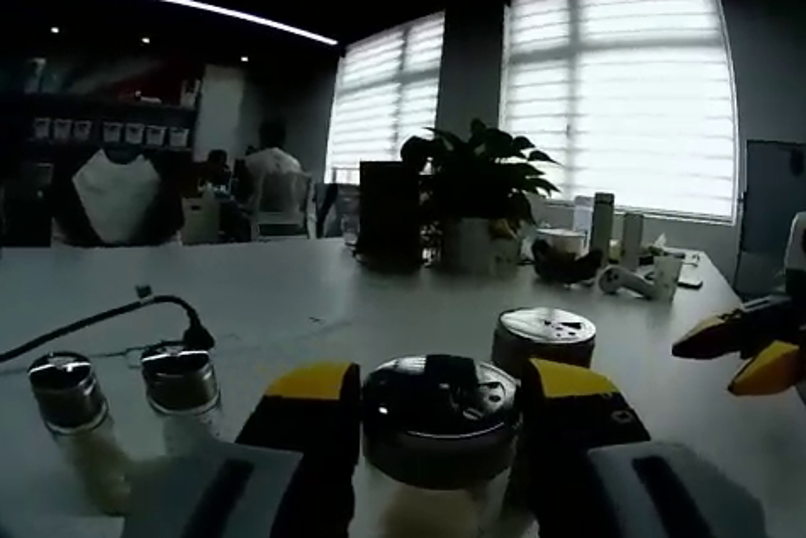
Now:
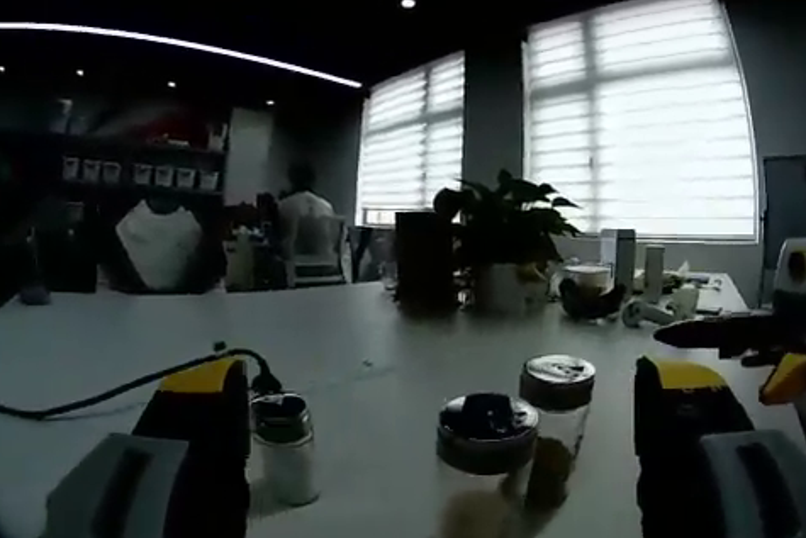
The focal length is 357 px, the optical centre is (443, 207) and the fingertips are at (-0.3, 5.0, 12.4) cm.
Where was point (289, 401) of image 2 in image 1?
[191, 356]
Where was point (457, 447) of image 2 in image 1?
[396, 443]
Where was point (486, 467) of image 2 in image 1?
[435, 479]
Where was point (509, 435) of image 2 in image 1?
[474, 428]
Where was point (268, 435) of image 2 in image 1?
[164, 399]
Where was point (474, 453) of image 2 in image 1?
[419, 456]
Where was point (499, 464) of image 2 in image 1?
[458, 474]
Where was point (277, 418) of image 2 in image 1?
[172, 375]
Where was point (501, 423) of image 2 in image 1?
[464, 401]
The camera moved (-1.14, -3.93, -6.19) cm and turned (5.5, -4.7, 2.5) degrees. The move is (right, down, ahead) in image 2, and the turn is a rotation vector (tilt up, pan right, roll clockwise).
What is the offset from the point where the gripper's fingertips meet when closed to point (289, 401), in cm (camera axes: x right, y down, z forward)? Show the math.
Match in image 1: (191, 356)
Lens distortion: too large to triangulate
Estimated depth ≈ 21.4 cm
Right of the camera ≈ -11.2 cm
Down from the camera ≈ 14.1 cm
Offset = (right, down, depth) - fingertips = (-11.2, 14.1, 21.4) - (-0.3, 5.0, 12.4) = (-10.9, 9.1, 9.0) cm
Is that point where the fingertips would close? no
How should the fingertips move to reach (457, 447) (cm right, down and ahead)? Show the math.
Match in image 1: (396, 443)
Lens distortion: too large to triangulate
Estimated depth ≈ 14.4 cm
Right of the camera ≈ 0.7 cm
Down from the camera ≈ 11.6 cm
Offset = (right, down, depth) - fingertips = (0.7, 11.6, 14.4) - (-0.3, 5.0, 12.4) = (1.0, 6.6, 2.0) cm
Is that point where the fingertips would close? no
